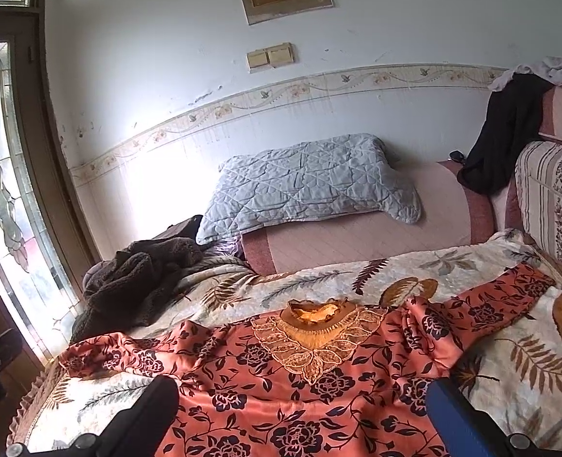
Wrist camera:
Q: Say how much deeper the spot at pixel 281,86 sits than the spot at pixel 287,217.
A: About 21 cm.
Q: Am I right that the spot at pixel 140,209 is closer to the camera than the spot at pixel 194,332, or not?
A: No.
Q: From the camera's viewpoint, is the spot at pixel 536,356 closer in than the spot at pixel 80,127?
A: Yes.
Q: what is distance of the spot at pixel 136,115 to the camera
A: About 115 cm.
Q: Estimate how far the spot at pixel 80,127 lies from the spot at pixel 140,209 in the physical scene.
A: About 57 cm.
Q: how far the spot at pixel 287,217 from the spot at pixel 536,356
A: About 68 cm.
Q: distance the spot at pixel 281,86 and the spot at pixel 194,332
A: About 89 cm.
